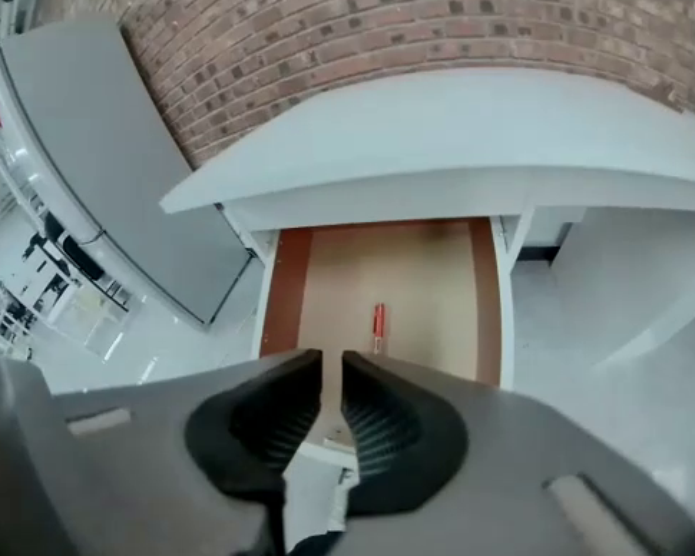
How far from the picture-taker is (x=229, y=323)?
40.84 inches

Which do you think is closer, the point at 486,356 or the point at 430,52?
the point at 486,356

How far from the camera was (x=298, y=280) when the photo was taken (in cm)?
35.5

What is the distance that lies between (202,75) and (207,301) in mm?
1044

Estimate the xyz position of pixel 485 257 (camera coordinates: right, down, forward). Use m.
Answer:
(0.183, -0.023, 0.262)

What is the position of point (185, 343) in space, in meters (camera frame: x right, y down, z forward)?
(-0.891, 0.396, 1.023)

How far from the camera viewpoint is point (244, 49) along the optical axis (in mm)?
426

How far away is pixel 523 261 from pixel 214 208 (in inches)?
60.74

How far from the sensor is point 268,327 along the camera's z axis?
0.284m

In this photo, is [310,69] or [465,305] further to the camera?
[310,69]

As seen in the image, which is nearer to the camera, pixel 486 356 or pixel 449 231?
pixel 486 356

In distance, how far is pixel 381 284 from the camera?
35.1 centimetres

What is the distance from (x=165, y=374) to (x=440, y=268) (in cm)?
140.0

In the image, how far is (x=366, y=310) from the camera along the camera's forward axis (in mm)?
348

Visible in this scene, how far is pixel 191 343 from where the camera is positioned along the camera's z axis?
1013 millimetres

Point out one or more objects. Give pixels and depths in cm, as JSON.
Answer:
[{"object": "drawer", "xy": [411, 280], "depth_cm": 33.9}, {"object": "small red pen", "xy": [379, 323], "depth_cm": 32.8}]

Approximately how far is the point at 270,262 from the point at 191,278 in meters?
0.884

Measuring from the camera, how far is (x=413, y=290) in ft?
1.100
